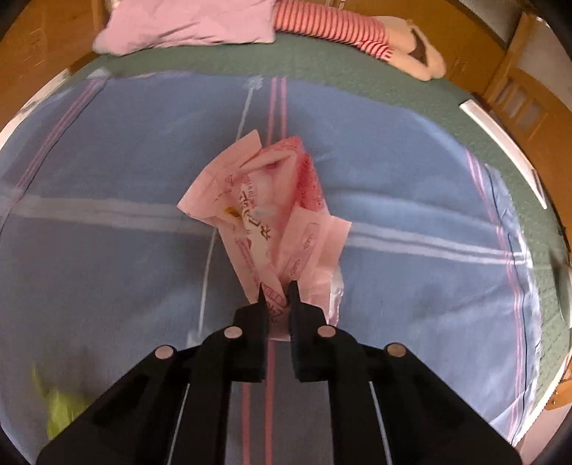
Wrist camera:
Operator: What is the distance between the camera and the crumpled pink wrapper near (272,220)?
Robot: The camera is 11.6 cm from the crumpled pink wrapper near (272,220).
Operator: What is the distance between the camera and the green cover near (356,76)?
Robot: The camera is 37.7 cm from the green cover near (356,76).
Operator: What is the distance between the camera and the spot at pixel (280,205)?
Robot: The camera is 12.0 cm from the spot at pixel (280,205).
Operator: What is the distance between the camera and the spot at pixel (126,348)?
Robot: The camera is 10.6 cm from the spot at pixel (126,348).
